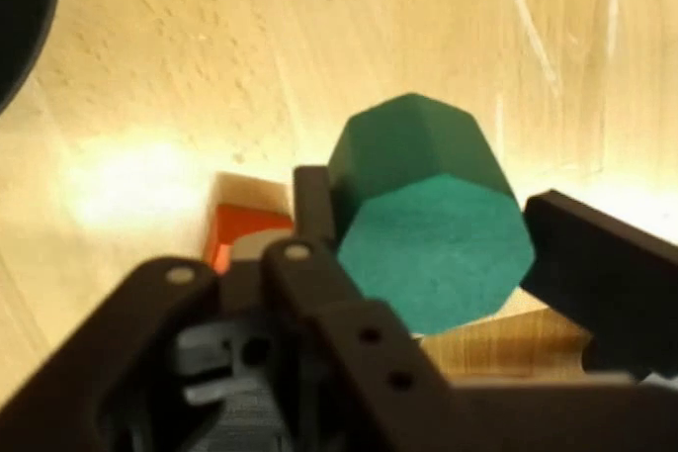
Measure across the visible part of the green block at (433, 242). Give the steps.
Actual size ≈ 5.3 cm
Edge pixels: (375, 107), (467, 322)
Size in the image = √((467 - 375)² + (322 - 107)²) = 234 px
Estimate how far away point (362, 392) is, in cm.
8.3
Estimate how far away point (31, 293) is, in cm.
31.3
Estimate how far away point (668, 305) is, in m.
0.101
